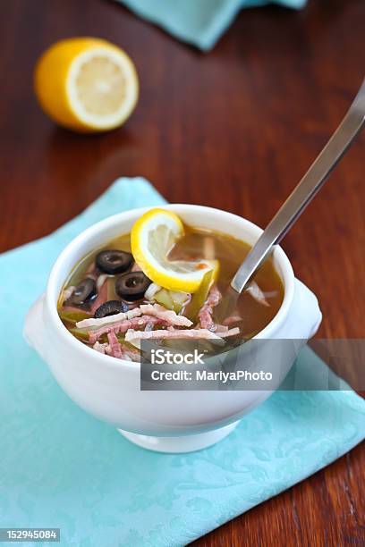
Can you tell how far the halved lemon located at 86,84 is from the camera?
Close to 30.3 inches.
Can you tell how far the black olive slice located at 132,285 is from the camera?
Close to 20.7 inches.
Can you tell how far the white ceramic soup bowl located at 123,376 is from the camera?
Close to 18.5 inches.
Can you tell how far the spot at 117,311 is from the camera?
Close to 20.2 inches.
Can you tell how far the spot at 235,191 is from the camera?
Close to 28.5 inches.
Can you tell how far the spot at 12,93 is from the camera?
Close to 33.1 inches.
